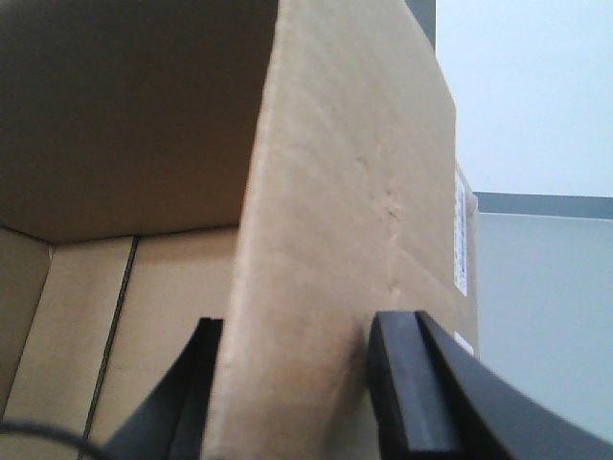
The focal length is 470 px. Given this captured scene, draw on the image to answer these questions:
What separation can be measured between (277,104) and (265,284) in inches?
1.40

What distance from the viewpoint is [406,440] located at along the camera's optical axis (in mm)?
70

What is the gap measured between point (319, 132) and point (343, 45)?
1.09 inches

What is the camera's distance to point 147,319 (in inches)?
15.07

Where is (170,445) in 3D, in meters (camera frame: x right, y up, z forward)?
(-0.020, -0.034, 0.070)

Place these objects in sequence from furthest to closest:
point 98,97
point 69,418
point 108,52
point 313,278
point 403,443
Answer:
point 69,418
point 98,97
point 108,52
point 313,278
point 403,443

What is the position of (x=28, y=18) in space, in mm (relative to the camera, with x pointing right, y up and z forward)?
(-97, 69, 167)

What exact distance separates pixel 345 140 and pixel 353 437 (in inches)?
2.69

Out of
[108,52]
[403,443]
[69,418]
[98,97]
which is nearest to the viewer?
[403,443]

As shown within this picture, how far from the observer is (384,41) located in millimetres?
142

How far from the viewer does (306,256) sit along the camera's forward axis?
0.10m

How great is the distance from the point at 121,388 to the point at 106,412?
0.02 metres

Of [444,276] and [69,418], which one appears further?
[69,418]

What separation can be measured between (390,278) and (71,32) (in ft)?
0.46

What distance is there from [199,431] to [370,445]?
55 millimetres

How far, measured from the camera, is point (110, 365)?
1.234 feet

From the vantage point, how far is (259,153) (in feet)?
0.30

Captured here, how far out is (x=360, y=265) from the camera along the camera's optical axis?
11.8cm

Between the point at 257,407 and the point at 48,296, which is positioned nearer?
the point at 257,407

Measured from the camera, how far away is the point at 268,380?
0.08m

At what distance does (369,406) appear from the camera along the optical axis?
11.3 centimetres

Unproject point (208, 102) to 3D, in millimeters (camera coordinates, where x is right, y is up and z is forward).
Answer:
(-44, 51, 215)
